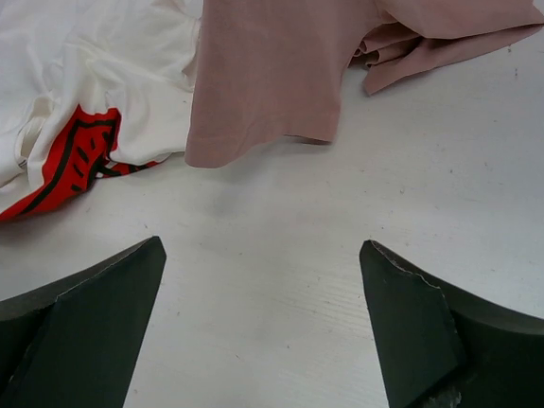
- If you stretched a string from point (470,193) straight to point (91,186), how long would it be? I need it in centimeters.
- About 35.9 cm
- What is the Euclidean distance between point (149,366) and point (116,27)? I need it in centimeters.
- About 32.7 cm
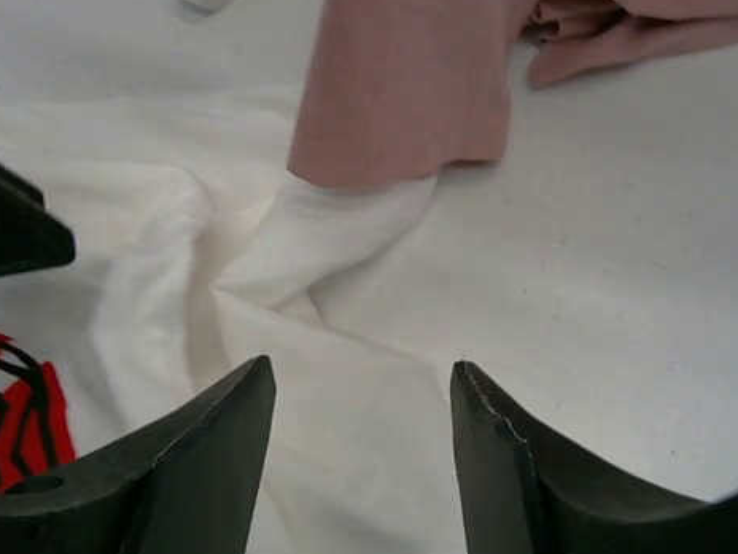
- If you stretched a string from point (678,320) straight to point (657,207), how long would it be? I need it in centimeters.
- About 7.1 cm
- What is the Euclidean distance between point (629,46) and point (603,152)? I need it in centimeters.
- About 6.7 cm
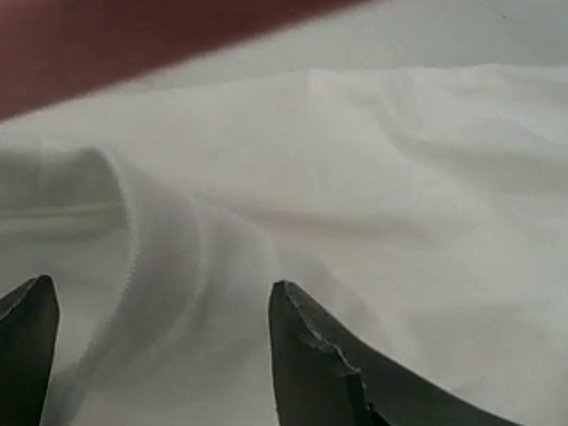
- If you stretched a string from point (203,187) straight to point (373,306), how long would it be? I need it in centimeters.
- About 9.8 cm
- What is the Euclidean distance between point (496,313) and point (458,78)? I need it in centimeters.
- About 11.5 cm
